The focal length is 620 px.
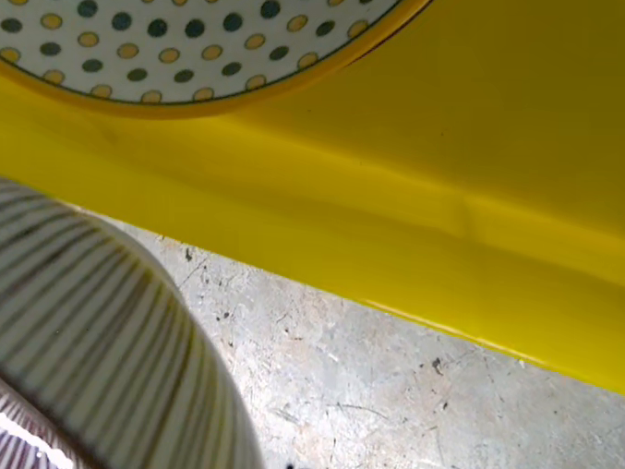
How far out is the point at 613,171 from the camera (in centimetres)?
20.8

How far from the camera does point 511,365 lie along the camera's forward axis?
0.234 meters

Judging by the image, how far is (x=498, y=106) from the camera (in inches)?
8.23

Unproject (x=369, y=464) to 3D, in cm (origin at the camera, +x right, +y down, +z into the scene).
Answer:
(2.0, 7.9, 25.1)

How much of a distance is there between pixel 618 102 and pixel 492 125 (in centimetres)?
3.8

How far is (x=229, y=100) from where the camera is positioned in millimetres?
163

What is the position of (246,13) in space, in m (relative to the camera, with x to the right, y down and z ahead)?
(-0.020, -0.063, 0.182)

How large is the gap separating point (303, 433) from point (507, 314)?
0.141 m

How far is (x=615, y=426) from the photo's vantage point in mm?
233

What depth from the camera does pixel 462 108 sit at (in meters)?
0.211

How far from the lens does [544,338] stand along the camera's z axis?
13.0 cm

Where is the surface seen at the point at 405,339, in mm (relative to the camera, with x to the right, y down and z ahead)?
(33, 34, 238)

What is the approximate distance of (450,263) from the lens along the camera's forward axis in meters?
0.135

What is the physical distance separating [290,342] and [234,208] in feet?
0.395

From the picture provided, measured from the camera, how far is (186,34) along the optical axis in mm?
184
